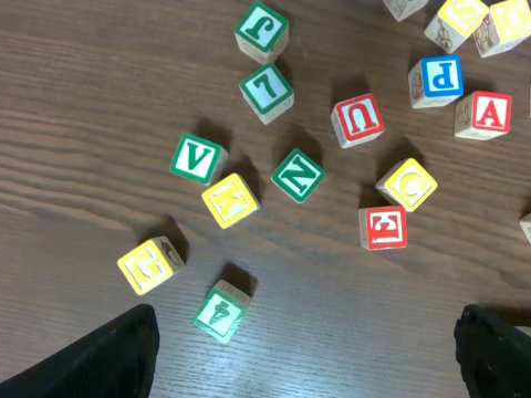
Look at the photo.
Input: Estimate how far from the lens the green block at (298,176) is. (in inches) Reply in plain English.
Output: The z-distance from the camera to the green block at (298,176) is 10.2 in.
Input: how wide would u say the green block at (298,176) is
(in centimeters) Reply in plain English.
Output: Side to side, the width of the green block at (298,176) is about 3.0 cm.
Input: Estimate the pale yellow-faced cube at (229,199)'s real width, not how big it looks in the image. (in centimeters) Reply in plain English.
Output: The true width of the pale yellow-faced cube at (229,199) is 3.2 cm.
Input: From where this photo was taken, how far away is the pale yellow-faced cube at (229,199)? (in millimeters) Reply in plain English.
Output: The distance from the camera to the pale yellow-faced cube at (229,199) is 257 mm.
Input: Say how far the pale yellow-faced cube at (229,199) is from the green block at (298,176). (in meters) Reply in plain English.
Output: The distance from the pale yellow-faced cube at (229,199) to the green block at (298,176) is 0.052 m.
